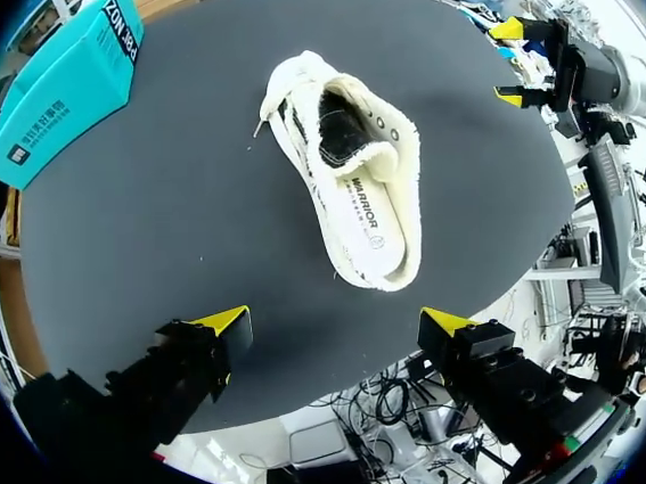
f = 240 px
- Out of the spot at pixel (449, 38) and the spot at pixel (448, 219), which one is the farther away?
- The spot at pixel (449, 38)
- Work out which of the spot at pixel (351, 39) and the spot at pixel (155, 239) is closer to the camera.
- The spot at pixel (155, 239)
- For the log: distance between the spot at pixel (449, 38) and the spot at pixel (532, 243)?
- 45.7 cm
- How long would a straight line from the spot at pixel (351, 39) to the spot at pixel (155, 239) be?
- 39.3 cm
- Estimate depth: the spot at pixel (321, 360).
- 22.5 cm
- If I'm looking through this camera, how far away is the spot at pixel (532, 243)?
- 28.6 cm
